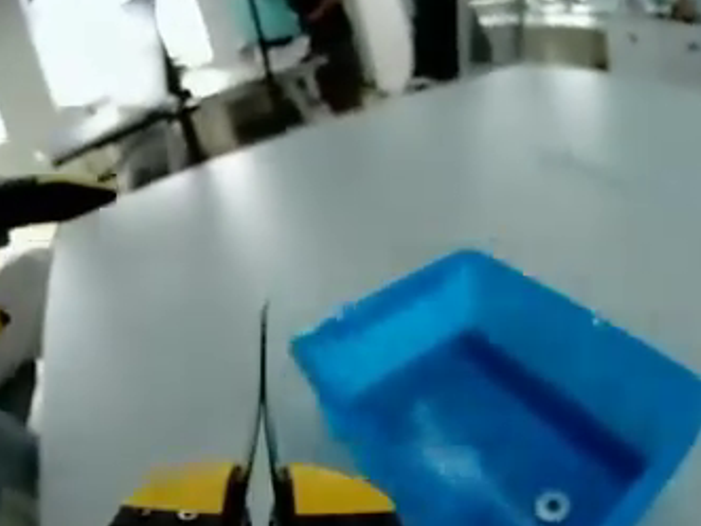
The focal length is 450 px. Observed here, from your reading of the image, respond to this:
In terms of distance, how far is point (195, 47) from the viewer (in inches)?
135.26

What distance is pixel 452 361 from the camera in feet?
0.838

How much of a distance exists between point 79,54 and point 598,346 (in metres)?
4.032

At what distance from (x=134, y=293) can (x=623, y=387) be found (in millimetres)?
398

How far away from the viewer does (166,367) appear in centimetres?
29.4

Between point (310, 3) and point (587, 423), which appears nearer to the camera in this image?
point (587, 423)

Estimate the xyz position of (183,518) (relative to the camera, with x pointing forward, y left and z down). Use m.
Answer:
(0.070, 0.029, 0.049)

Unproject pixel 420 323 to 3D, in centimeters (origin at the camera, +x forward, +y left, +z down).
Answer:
(25.2, -4.0, 3.4)

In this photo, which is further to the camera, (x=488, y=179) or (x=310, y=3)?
(x=310, y=3)

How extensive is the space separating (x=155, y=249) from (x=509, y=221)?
37.2 cm

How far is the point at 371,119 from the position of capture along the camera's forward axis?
782 mm

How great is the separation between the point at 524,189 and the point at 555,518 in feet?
1.131

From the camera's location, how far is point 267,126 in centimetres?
262.4

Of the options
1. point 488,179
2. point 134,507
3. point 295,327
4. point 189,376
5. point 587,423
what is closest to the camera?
point 134,507

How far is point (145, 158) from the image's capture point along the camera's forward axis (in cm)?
201.9

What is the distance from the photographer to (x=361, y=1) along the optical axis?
3.436 meters

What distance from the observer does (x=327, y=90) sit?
237.0cm

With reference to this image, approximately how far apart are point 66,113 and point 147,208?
3440mm

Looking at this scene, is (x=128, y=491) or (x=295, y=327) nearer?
(x=128, y=491)

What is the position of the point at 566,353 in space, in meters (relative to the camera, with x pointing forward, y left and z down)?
(0.208, -0.112, 0.046)

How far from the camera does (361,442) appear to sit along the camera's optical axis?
187 mm

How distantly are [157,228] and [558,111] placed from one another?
0.640 m

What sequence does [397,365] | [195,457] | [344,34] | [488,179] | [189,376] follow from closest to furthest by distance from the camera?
1. [195,457]
2. [397,365]
3. [189,376]
4. [488,179]
5. [344,34]
